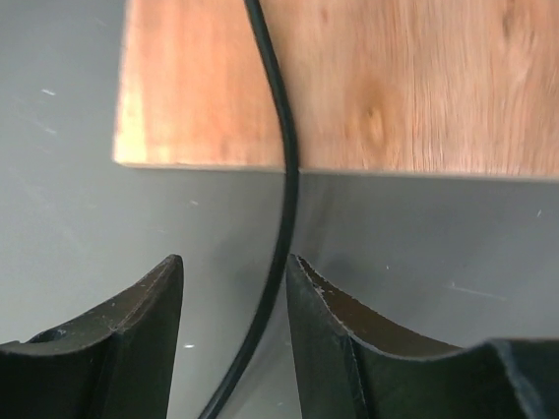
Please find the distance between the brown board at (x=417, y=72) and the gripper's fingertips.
That's about 10.7 centimeters.
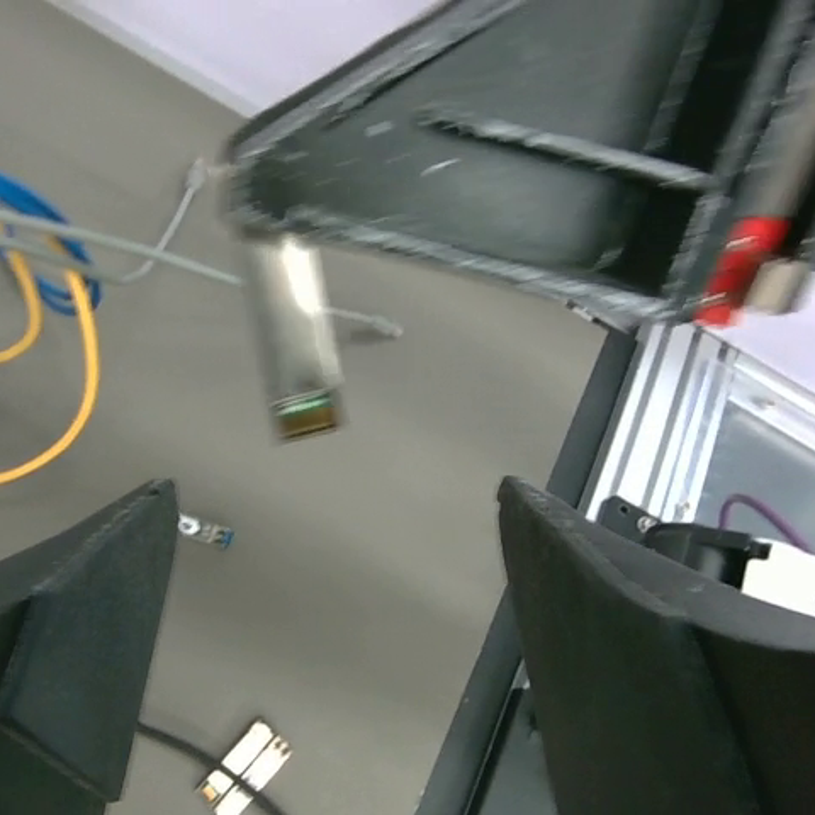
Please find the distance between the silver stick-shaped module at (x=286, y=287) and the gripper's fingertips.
That's about 5.0 centimeters.
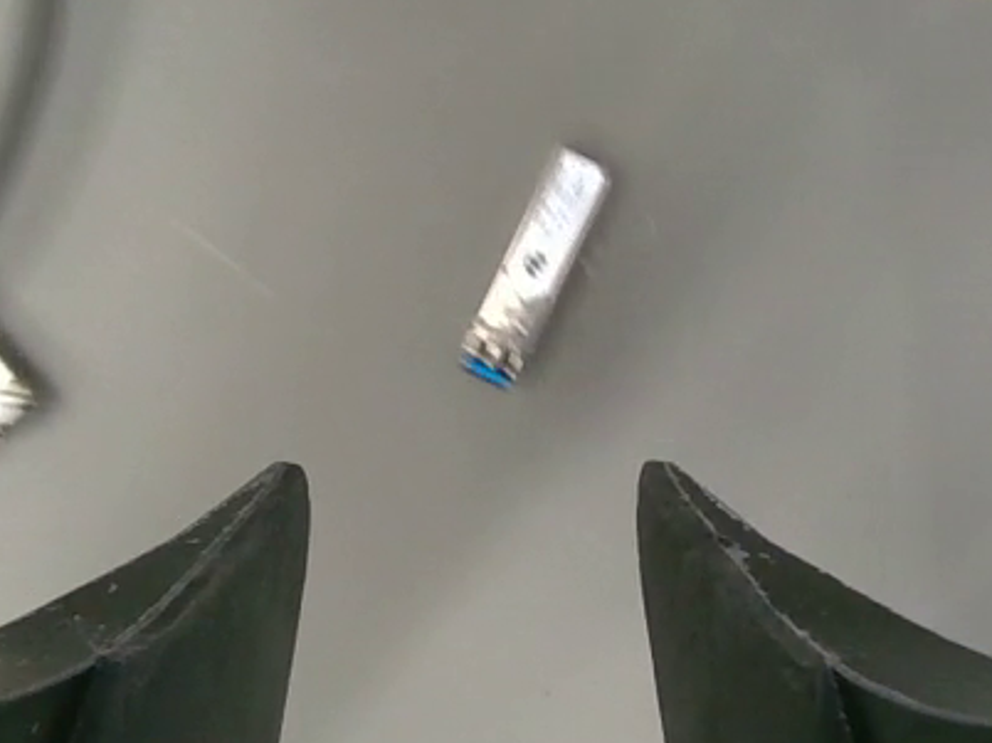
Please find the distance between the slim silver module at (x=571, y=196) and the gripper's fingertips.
That's about 10.5 centimeters.
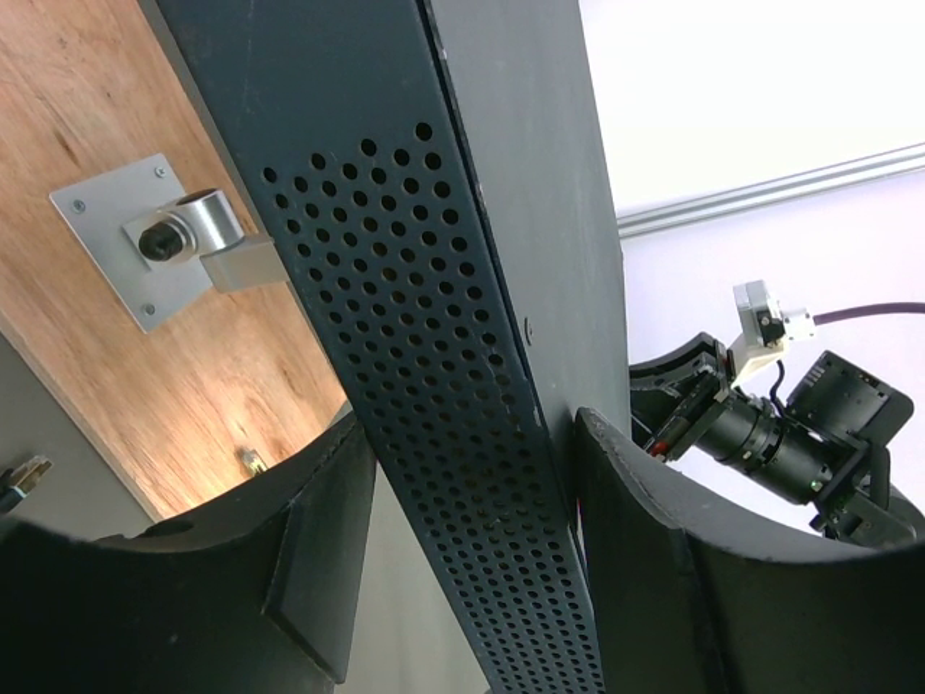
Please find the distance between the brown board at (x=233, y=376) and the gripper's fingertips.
That's about 35.0 centimeters.
